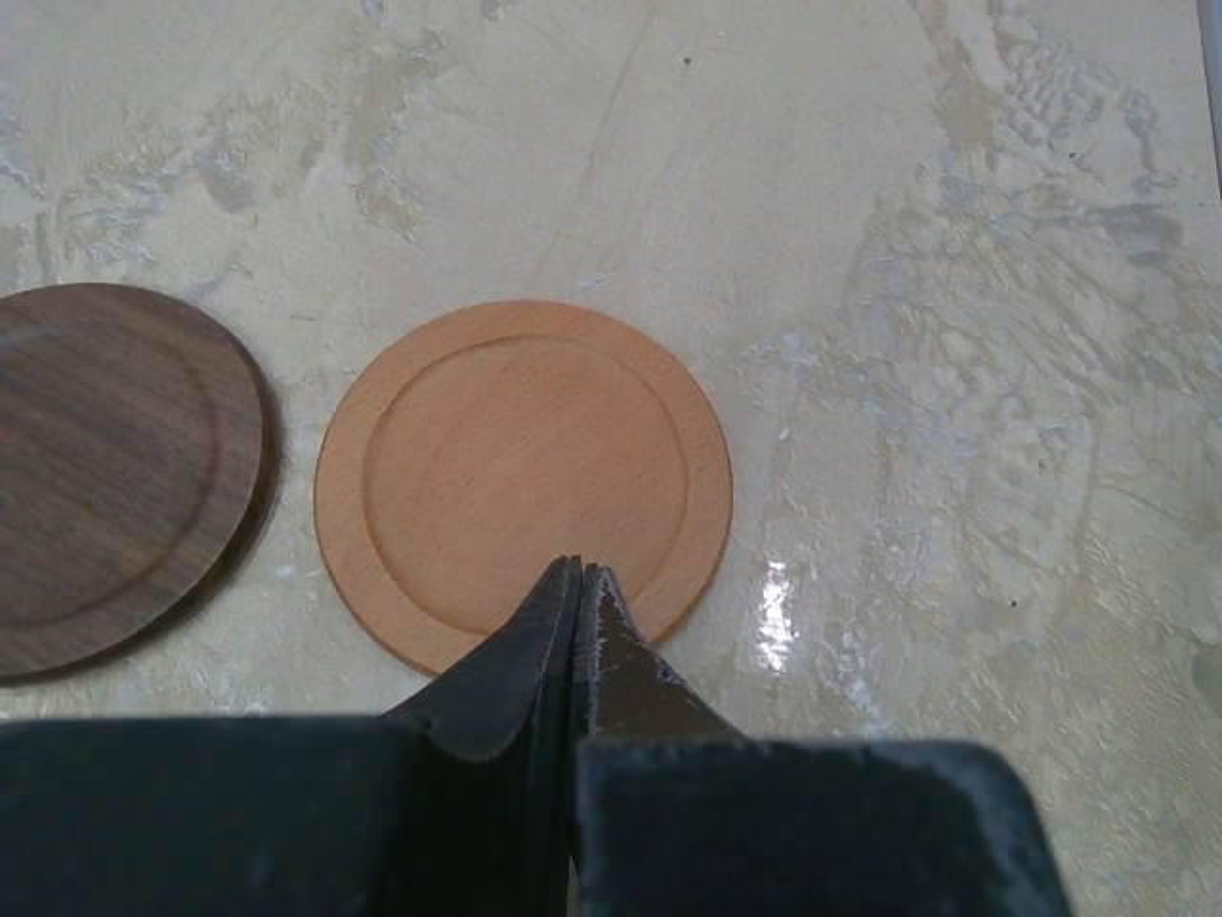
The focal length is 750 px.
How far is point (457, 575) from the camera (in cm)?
15.5
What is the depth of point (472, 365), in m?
0.170
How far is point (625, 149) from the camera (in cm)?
20.7
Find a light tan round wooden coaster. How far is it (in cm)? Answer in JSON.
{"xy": [524, 434], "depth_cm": 16.7}
